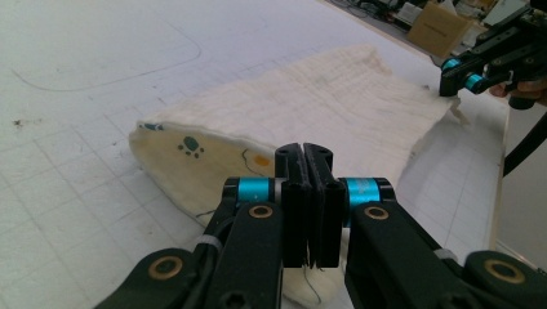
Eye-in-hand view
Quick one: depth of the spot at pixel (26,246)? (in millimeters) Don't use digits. One hundred eighteen millimetres.
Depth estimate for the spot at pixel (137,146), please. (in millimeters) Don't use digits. One hundred forty-six millimetres.
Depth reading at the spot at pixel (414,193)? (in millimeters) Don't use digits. Two hundred fifteen millimetres.
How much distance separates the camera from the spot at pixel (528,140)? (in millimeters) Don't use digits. Three hundred forty-eight millimetres.
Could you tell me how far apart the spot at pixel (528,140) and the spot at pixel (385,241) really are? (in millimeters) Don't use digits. Four hundred fourteen millimetres.
